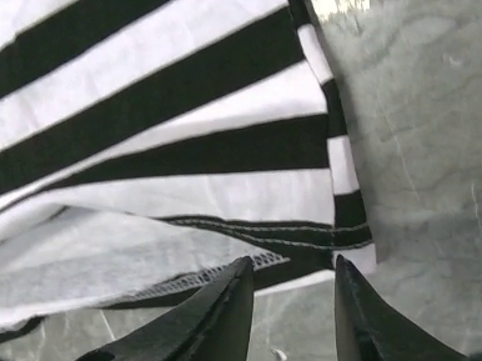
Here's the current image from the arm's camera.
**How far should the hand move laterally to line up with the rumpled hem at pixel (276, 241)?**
I need to move sideways to line up with the rumpled hem at pixel (276, 241), and the move is 0.7 centimeters to the left.

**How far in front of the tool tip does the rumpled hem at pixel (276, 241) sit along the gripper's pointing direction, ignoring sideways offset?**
Counting only the direction the gripper points, the rumpled hem at pixel (276, 241) is ahead of the jaw tips by 3.0 centimeters.

